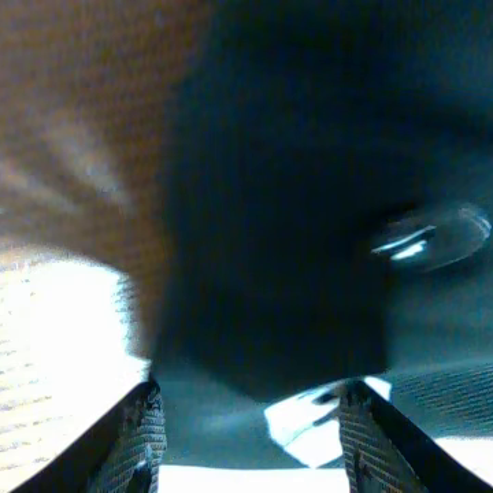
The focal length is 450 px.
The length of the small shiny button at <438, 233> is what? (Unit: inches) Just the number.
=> 1.4
